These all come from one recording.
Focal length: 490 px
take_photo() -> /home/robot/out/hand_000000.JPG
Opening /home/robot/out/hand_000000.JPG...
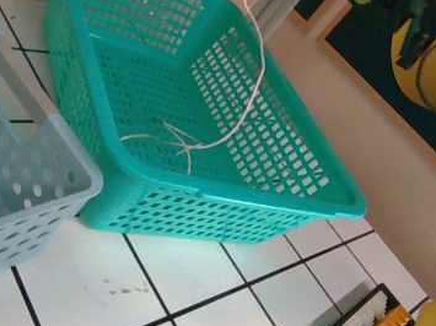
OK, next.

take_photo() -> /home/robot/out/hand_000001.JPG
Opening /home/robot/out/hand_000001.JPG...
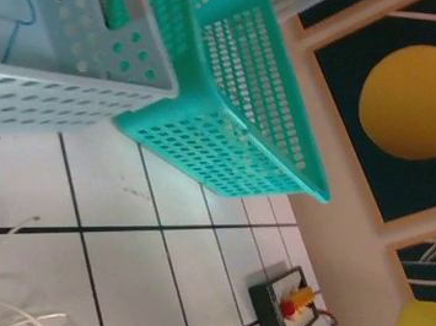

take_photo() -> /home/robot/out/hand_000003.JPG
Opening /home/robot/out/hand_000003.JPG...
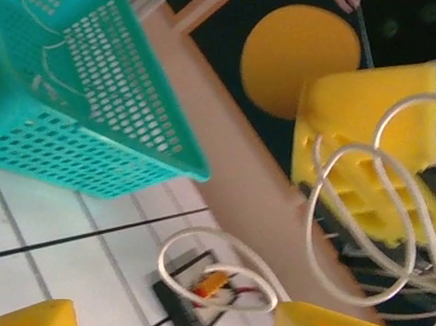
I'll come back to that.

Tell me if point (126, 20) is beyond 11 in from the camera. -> Yes.
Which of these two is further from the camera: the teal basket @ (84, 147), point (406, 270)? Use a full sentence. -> Between the teal basket @ (84, 147) and point (406, 270), the one lying at greater depth is the teal basket @ (84, 147).
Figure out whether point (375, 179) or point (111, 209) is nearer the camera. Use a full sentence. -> Between point (111, 209) and point (375, 179), the one more in the foreground is point (375, 179).
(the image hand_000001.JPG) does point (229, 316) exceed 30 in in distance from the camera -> No.
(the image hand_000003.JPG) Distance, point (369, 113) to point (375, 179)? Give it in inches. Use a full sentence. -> The actual distance between point (369, 113) and point (375, 179) is close to 0.9 in.
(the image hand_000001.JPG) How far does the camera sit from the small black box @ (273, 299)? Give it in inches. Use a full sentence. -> The picture puts the small black box @ (273, 299) at a depth of 20.1 in.
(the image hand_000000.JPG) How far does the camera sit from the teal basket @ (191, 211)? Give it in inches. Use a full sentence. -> The camera sees the teal basket @ (191, 211) at a depth of 14.3 in.
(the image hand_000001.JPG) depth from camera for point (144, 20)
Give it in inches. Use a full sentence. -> The picture puts point (144, 20) at a depth of 12.9 in.
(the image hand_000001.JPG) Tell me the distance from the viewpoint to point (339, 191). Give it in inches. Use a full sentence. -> In camera coordinates, point (339, 191) has a depth of 31.7 in.
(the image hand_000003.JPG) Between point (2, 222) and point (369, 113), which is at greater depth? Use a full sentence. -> Comparing point (369, 113) and point (2, 222), the more distant object is point (2, 222).
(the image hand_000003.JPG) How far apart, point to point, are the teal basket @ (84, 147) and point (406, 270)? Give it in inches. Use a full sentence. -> Point (406, 270) lies at a distance from the teal basket @ (84, 147) of about 10.2 in.
